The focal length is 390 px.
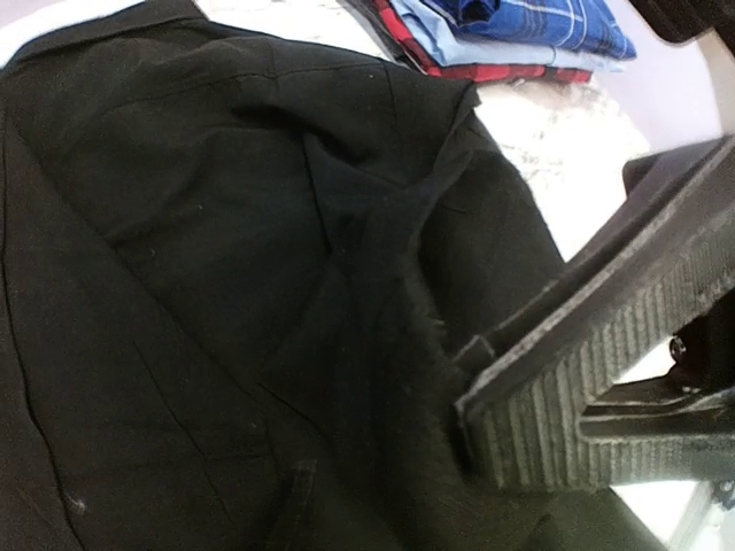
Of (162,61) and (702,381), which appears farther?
(162,61)

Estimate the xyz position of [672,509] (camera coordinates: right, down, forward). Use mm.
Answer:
(255, 194, 224)

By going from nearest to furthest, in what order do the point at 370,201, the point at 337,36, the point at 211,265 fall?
the point at 211,265 → the point at 370,201 → the point at 337,36

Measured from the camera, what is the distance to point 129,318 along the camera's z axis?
0.496ft

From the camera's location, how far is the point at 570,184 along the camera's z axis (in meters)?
0.308

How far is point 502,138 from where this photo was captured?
0.982ft

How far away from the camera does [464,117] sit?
0.243 meters

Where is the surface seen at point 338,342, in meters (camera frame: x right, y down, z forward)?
(-0.018, 0.029, 0.185)

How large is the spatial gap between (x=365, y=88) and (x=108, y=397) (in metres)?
0.223

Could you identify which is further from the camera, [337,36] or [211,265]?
[337,36]

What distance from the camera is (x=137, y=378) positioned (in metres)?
0.146

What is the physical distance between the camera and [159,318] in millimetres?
157

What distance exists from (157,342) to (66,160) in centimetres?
13.2

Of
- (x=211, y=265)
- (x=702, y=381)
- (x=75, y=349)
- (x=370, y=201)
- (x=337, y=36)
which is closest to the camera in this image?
(x=702, y=381)

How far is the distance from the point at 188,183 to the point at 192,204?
0.014 m

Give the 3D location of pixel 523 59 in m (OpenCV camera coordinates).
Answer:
(0.126, -0.190, 0.274)

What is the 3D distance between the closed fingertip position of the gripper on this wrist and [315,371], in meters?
0.093

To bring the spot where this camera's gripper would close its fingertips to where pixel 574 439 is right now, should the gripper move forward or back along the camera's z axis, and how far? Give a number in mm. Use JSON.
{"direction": "back", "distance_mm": 46}

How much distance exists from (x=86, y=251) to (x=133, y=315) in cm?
4.5

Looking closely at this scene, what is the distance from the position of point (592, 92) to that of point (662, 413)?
1.628 feet

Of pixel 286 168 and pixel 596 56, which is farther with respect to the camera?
pixel 596 56

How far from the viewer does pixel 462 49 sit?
0.247m

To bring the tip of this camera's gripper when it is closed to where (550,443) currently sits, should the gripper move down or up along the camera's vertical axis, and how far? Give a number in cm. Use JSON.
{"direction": "up", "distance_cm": 3.1}

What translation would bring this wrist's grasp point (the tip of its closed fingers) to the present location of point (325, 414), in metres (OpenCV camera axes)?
(-0.024, 0.009, 0.082)

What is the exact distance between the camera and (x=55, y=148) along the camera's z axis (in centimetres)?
16.9

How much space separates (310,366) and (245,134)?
0.140 meters

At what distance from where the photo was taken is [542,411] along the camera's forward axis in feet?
0.152
